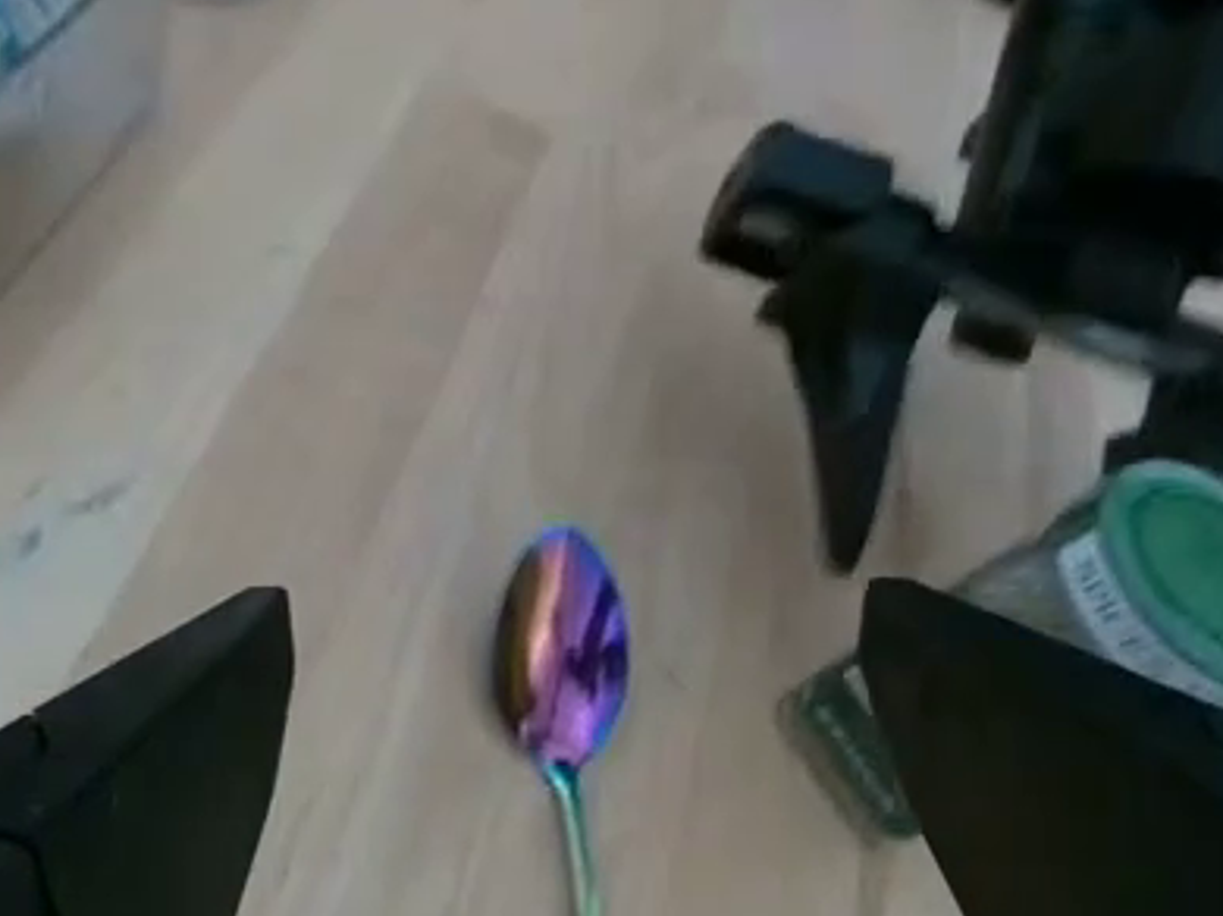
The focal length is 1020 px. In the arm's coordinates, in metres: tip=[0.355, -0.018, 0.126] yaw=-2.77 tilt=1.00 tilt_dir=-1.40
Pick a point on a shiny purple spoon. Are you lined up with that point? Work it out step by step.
Shiny purple spoon: pixel (559, 644)
Where the gripper would land if lowered straight down: (332, 881)
Error right in the image ≈ 0.045 m
Error up in the image ≈ 0.050 m
Image right, in the arm's axes = (cos(yaw), sin(yaw)) = (cos(-2.77), sin(-2.77)) = (-0.932, -0.363)
Image up, in the arm's axes = (-sin(yaw), cos(yaw)) = (0.363, -0.932)
Move = error right * image right + error up * image up = 0.045 * (-0.932, -0.363) + 0.050 * (0.363, -0.932) = (-0.024, -0.063) m
Goal = tip + move = (0.355, -0.018) + (-0.024, -0.063) = (0.331, -0.081) m
Length of the move = sqrt((-0.024)^2 + (-0.063)^2) = 0.067 m
Lined up (within 0.02 m)? 0.067 >= 0.02, so no
